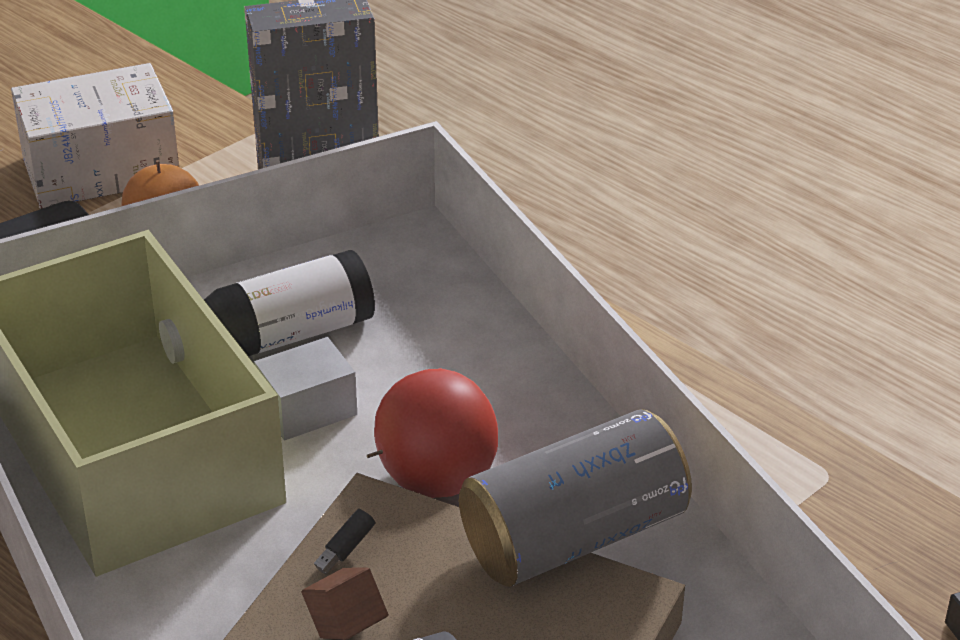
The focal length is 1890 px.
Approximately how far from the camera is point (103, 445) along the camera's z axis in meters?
1.223

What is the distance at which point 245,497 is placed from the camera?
116.3cm

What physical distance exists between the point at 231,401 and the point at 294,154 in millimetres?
265

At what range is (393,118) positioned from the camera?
3.313 metres

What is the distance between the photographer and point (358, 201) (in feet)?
4.620

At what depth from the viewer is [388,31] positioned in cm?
355.7

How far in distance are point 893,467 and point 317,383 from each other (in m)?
0.376

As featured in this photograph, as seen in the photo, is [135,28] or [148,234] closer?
[148,234]

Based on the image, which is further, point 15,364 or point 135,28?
point 135,28

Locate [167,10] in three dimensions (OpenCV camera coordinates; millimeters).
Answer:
(-521, -516, 3141)

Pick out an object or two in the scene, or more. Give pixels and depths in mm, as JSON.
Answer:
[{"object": "box", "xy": [93, 132], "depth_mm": 1423}]

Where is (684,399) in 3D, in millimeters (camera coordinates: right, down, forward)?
(126, 49, 1161)

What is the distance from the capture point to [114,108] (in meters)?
1.438

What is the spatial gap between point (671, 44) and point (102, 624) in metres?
2.581

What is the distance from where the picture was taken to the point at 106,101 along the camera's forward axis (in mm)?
1446

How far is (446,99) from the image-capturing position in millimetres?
3364

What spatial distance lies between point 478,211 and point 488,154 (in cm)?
186.2

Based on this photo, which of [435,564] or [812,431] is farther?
[812,431]
